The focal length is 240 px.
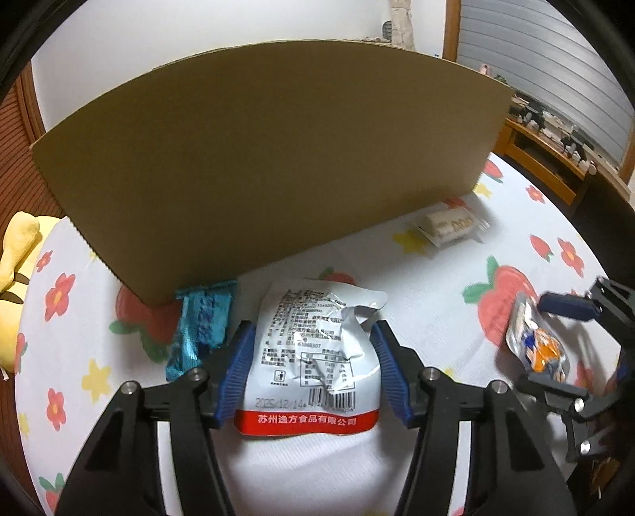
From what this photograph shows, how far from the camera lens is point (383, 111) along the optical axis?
0.315 ft

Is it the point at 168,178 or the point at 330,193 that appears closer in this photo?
the point at 168,178

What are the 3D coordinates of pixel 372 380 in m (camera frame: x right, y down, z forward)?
(0.025, 0.051, 0.096)

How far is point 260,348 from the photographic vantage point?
0.338 feet

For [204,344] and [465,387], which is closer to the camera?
[465,387]

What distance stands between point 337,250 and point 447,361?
0.321 ft

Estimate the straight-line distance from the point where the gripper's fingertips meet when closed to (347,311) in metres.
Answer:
0.026

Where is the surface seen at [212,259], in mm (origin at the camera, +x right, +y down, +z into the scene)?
(-56, -2, 124)

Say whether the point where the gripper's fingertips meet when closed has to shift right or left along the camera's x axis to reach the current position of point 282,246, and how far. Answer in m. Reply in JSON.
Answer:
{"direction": "left", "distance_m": 0.019}

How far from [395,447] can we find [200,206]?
0.469 ft

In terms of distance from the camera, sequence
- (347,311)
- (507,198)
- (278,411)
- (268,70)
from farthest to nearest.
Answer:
(507,198), (347,311), (278,411), (268,70)

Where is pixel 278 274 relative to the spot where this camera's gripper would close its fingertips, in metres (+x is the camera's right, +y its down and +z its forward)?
(-0.023, -0.028, 0.018)

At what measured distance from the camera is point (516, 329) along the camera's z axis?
10.7cm

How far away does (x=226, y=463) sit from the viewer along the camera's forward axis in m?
0.081

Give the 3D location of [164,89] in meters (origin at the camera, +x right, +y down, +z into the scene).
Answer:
(-0.048, -0.055, 0.051)

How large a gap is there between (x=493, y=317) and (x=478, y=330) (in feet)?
0.062

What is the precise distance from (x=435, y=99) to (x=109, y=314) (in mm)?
248

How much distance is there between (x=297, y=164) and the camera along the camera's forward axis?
0.335 feet

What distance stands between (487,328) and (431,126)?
5.09 inches

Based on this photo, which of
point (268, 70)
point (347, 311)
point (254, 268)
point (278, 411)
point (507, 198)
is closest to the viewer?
point (268, 70)

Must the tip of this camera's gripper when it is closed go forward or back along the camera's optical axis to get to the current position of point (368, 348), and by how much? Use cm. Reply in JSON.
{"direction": "back", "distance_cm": 2.8}

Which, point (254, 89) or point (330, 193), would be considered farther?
point (330, 193)

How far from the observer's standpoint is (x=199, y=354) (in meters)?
0.102

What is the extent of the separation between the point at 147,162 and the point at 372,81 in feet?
0.313

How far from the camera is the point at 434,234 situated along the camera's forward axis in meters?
0.158

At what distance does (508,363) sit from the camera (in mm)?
108

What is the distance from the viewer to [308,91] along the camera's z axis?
7.5 centimetres
